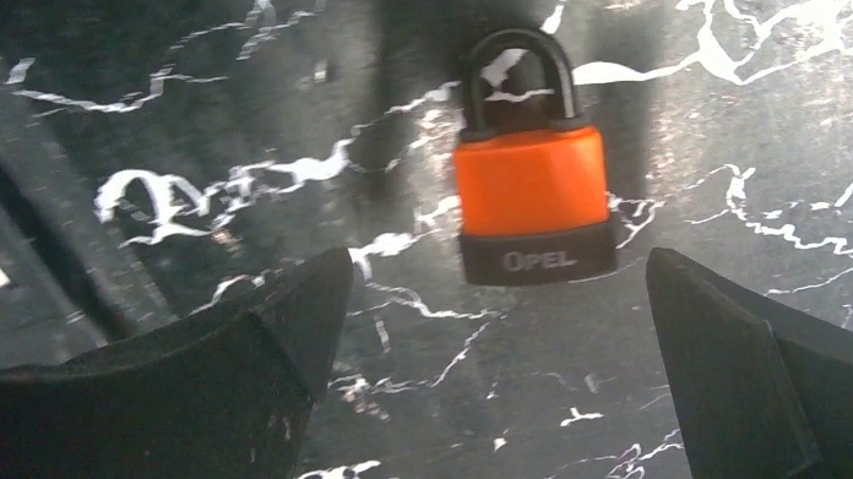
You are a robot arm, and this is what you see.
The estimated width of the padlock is 0.041 meters.
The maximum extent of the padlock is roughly 0.070 meters.
